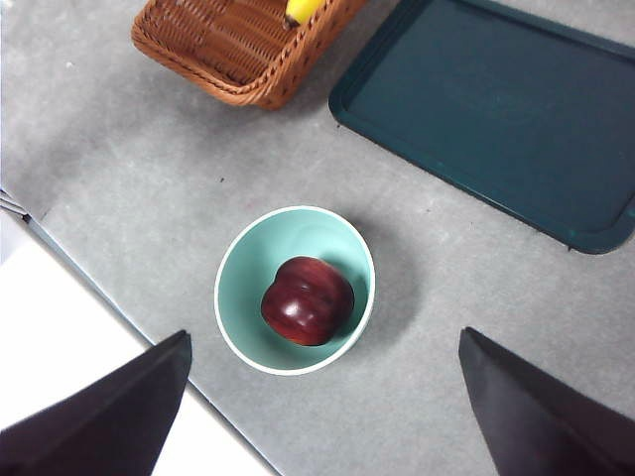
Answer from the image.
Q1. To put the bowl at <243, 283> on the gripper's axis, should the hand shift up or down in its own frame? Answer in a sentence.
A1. In gripper coordinates, the vertical direction toward the bowl at <243, 283> is down.

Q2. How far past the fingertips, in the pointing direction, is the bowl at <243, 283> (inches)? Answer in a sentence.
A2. The along-axis distance from the fingertips to the bowl at <243, 283> works out to 8.0 inches.

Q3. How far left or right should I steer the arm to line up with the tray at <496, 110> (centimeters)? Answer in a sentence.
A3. The lateral move that lines the hand up with the tray at <496, 110> is 13.8 centimeters to the right.

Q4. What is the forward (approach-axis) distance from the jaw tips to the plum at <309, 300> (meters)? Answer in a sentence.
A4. The gripper's remaining advance to be level with the plum at <309, 300> is 0.163 meters.

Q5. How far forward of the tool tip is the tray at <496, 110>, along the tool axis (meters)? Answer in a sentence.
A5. Projected onto the approach axis, the distance from the fingertips to the tray at <496, 110> comes to 0.273 meters.

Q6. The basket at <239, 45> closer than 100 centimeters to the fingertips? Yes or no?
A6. Yes

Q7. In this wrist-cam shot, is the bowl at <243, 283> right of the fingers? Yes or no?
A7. No

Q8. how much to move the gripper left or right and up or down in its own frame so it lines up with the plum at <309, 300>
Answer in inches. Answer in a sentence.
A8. Aligning the claw with the plum at <309, 300> in the tool frame takes 0.5 inches to the left and 3.1 inches down.

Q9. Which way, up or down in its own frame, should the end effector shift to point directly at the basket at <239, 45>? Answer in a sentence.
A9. In the end effector's frame, pointing straight at the basket at <239, 45> requires the gripper to move up.

